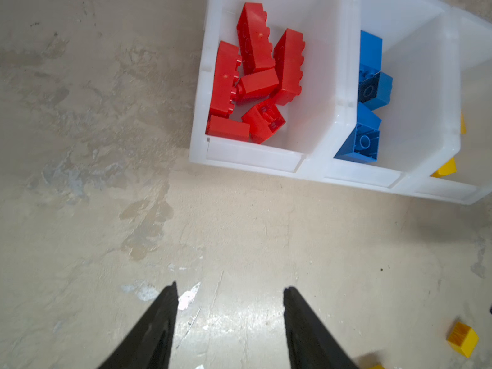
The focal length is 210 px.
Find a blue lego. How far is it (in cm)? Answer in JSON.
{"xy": [371, 43], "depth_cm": 24.0}
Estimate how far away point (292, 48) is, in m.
0.214
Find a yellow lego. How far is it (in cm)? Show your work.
Position in the image: (462, 339)
Edges: (456, 351), (470, 327)
Span in the image = sqrt((470 - 456)^2 + (351 - 327)^2) = 28 px
Physical span ≈ 3.5 cm
Depth = focal length * physical span / span in the image = 210 * 3.5 / 28 = 26.2 cm
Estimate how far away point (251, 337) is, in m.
0.219
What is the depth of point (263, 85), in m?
0.201
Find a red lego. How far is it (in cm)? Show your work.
Position in the image: (253, 31)
Edges: (238, 39), (269, 34)
Span in the image = sqrt((269 - 238)^2 + (39 - 34)^2) = 31 px
Physical span ≈ 3.3 cm
Depth = focal length * physical span / span in the image = 210 * 3.3 / 31 = 22.4 cm
